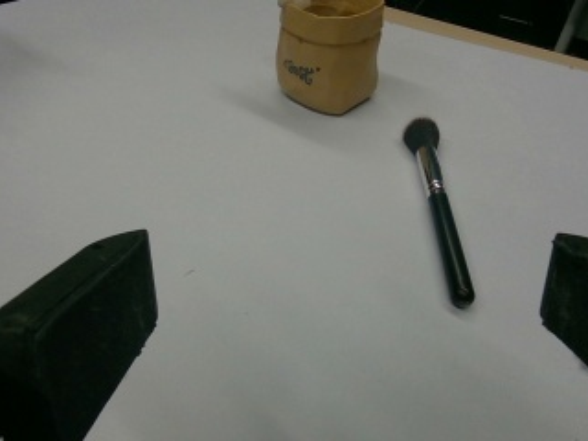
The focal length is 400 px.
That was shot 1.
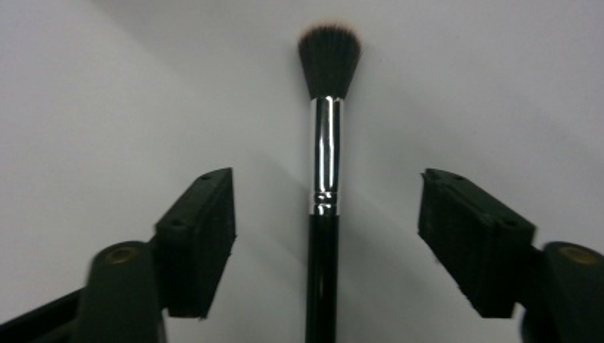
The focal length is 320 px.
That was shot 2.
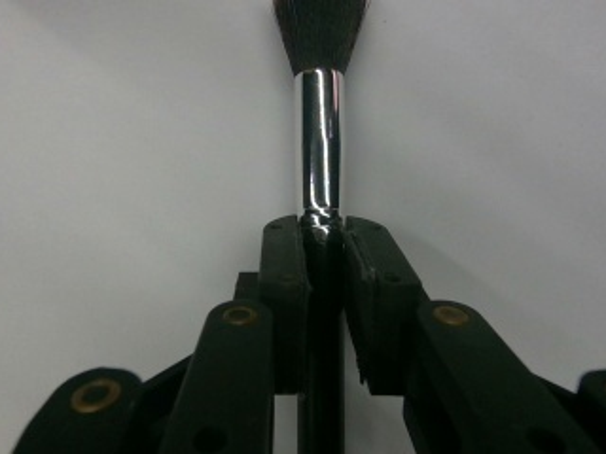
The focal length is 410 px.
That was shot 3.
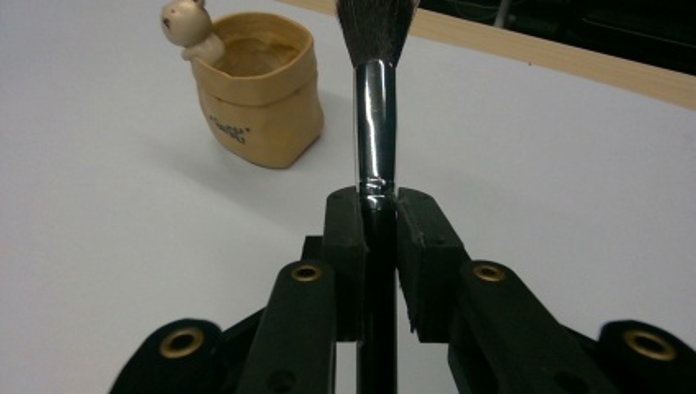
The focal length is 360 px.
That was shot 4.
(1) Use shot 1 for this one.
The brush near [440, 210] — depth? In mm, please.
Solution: 227
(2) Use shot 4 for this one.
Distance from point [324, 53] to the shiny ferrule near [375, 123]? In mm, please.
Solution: 286
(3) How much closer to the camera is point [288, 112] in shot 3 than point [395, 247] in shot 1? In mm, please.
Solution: 102
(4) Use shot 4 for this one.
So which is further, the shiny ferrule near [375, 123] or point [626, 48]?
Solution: point [626, 48]
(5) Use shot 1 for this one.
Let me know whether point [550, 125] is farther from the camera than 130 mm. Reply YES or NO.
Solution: YES
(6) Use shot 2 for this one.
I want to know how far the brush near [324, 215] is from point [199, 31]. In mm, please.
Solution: 96
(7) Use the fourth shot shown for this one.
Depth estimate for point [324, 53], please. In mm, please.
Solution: 345
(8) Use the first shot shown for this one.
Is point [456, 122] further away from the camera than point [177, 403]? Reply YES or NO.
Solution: YES
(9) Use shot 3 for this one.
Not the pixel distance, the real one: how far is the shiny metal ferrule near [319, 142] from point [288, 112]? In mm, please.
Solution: 34
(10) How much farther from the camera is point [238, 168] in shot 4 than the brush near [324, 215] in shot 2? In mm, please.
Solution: 135
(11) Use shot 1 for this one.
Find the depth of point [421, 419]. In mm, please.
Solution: 157
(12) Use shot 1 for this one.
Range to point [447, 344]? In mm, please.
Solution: 179
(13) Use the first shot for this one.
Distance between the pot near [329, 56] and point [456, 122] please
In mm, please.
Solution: 114
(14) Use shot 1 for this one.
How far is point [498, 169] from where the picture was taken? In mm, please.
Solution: 267
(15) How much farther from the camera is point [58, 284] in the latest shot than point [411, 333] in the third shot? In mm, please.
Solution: 133
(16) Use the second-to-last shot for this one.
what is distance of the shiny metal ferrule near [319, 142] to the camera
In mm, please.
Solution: 90
